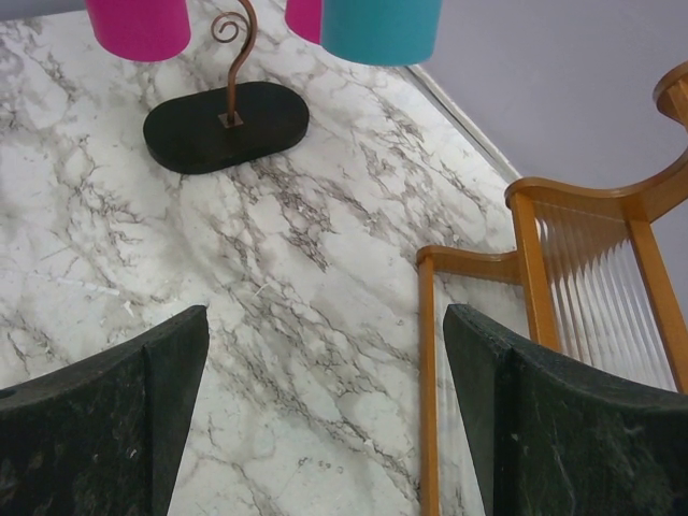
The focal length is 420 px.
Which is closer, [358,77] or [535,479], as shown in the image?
[535,479]

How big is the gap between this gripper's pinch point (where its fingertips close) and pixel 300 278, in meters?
0.34

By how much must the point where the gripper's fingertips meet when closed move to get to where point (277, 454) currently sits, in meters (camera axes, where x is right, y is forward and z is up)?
(-0.056, 0.239, -0.161)

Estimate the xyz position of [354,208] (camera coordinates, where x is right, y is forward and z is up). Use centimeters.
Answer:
(1.0, 54.7, 6.7)

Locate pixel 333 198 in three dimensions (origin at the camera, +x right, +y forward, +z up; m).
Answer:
(-0.016, 0.549, 0.080)

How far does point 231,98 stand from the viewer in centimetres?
52.6

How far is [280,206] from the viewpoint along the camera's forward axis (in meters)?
0.52

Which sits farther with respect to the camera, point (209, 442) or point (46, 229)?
point (46, 229)

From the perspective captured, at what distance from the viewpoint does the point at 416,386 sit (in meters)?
0.45

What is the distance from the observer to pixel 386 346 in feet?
1.52

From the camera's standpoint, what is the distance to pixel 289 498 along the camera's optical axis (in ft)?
1.22

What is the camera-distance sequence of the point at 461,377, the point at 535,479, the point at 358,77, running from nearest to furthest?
the point at 535,479 → the point at 461,377 → the point at 358,77

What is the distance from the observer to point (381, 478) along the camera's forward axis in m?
0.40

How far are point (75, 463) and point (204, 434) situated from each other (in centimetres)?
34.4

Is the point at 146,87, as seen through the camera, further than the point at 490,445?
Yes

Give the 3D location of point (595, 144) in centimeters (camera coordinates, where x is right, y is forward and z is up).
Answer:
(32.7, 55.1, 15.1)

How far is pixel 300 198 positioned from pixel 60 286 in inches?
10.93

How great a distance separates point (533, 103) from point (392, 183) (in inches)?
9.19

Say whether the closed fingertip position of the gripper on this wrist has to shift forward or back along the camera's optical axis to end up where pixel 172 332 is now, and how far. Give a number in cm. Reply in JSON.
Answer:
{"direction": "back", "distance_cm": 3.3}

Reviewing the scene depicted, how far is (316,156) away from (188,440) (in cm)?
37.7

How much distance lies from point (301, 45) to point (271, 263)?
16.30 inches

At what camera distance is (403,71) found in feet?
2.35

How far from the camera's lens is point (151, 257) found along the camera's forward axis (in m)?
0.46

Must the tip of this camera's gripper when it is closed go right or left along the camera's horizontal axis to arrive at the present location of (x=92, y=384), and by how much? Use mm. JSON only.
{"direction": "left", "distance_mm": 42}

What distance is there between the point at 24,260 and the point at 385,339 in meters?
0.38

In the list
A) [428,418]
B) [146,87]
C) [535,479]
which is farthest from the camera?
[146,87]

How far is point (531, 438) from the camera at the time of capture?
0.08 metres
